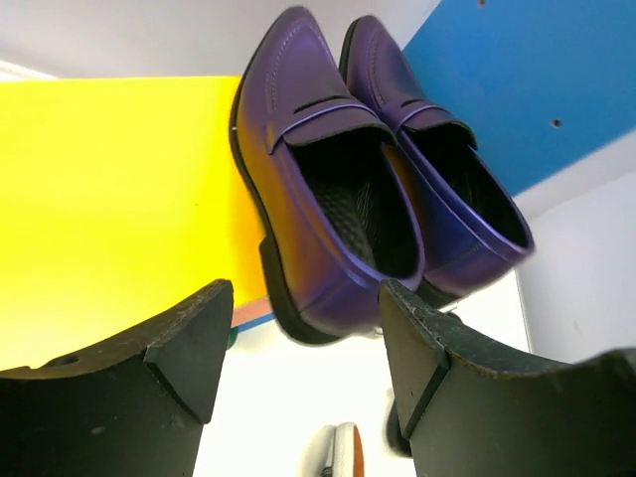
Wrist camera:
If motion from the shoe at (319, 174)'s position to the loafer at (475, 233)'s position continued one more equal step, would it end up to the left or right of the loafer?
Right

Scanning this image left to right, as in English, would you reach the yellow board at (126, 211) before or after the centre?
Before

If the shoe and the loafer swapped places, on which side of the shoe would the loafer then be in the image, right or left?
Left

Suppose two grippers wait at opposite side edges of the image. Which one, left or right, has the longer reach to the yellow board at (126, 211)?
Right

